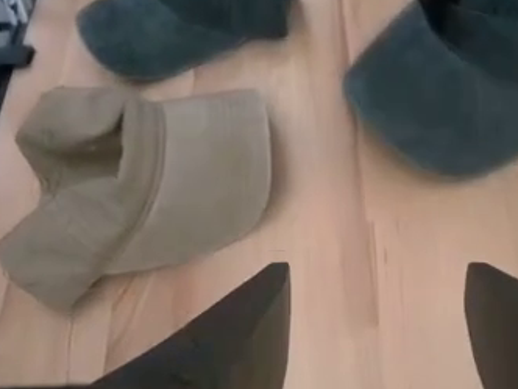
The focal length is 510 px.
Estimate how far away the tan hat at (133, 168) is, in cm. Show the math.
True span ~ 12.7 cm
Edge pixels: (132, 270), (135, 94)
Apparent span = sqrt((135 - 132)**2 + (270 - 94)**2) = 176 px
Depth = focal length * true span / apparent span = 510 * 12.7 / 176 = 36.8 cm
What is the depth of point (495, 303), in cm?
8.9
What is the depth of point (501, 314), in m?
0.09
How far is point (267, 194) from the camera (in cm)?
35.4
